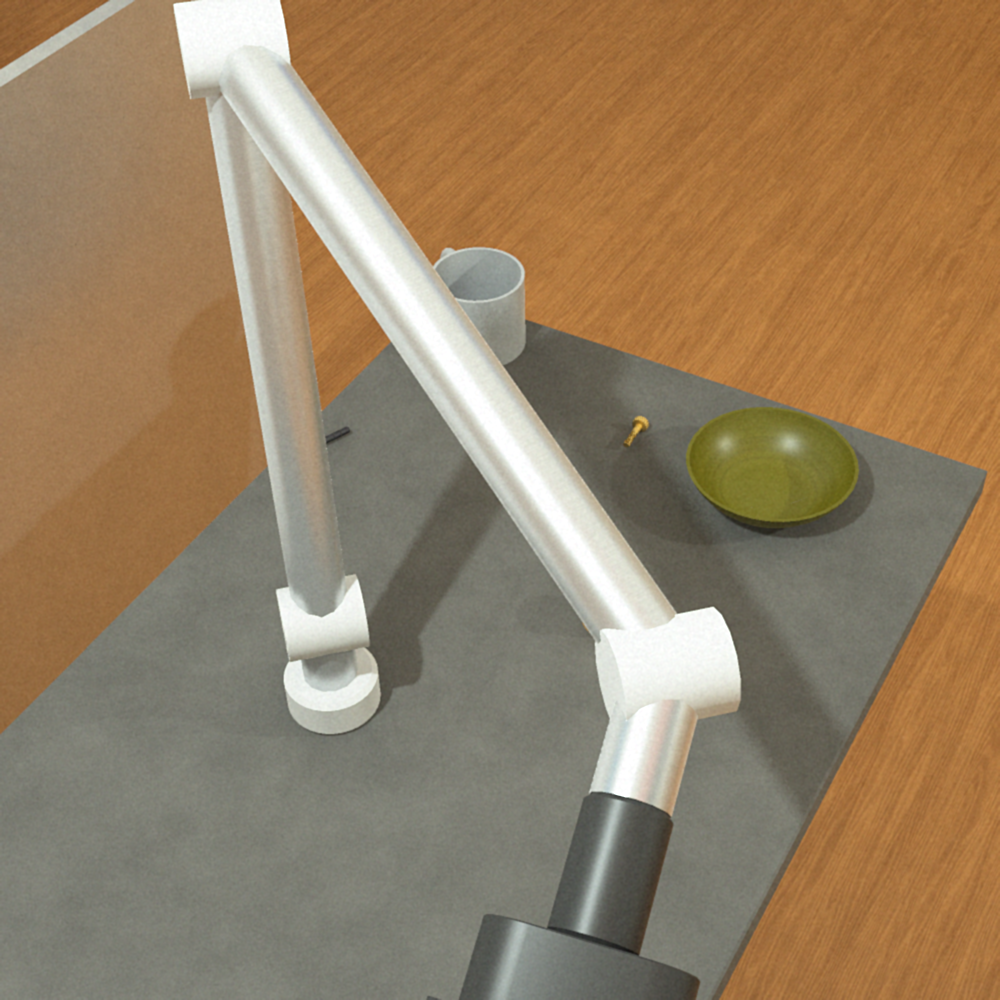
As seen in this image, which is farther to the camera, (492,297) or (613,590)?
(492,297)

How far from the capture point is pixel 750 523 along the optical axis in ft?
4.37

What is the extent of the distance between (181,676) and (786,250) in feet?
6.64

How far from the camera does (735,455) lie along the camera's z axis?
141.5 cm

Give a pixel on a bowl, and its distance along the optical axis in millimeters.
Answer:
(772, 466), 1411 millimeters

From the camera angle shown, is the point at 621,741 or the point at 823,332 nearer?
the point at 621,741

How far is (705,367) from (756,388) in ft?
0.33

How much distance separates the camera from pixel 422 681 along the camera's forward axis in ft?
4.09

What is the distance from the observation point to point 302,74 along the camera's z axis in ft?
11.64

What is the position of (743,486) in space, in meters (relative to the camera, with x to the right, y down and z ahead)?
(0.211, -0.012, 1.394)

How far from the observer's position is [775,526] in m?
1.33

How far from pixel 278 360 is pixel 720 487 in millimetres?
500

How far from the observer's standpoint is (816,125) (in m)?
3.35

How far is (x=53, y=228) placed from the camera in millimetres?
1436

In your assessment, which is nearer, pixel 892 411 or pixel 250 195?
pixel 250 195

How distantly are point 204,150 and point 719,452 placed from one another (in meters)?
0.60

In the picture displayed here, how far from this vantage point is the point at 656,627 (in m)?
0.79

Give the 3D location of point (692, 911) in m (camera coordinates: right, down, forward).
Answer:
(0.131, 0.280, 1.094)
